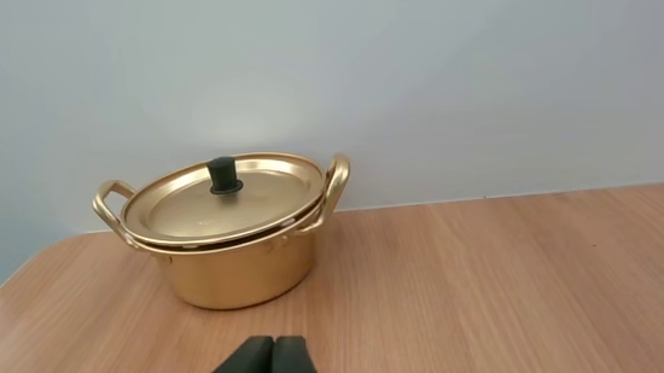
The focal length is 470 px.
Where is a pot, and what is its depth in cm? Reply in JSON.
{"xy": [231, 238], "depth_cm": 32.0}
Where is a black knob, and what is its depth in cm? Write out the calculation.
Position in the image: (220, 168)
Endpoints: (221, 157), (227, 194)
Size in the image = √((227 − 221)² + (194 − 157)²) = 37 px
True size ≈ 2.9 cm
Depth = focal length × true size / size in the image = 470 × 2.9 / 37 = 36.8 cm
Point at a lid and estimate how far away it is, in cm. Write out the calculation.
Position in the image: (226, 198)
Endpoints: (125, 226), (322, 173)
Size in the image = √((322 − 125)² + (226 − 173)²) = 204 px
True size ≈ 15.7 cm
Depth = focal length × true size / size in the image = 470 × 15.7 / 204 = 36.2 cm
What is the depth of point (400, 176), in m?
0.475
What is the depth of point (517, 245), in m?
0.400
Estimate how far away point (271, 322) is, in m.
0.353
